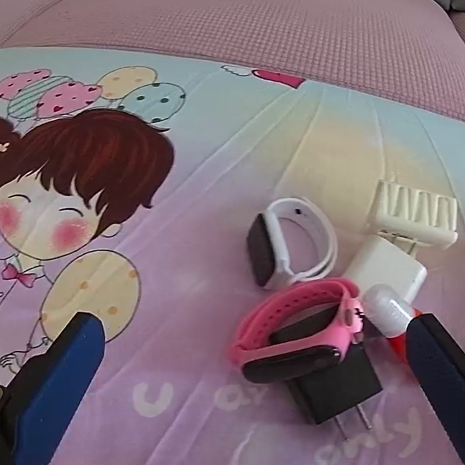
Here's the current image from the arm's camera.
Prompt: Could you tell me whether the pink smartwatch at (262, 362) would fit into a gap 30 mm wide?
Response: no

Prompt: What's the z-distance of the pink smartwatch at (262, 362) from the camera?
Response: It's roughly 14.9 cm from the lens.

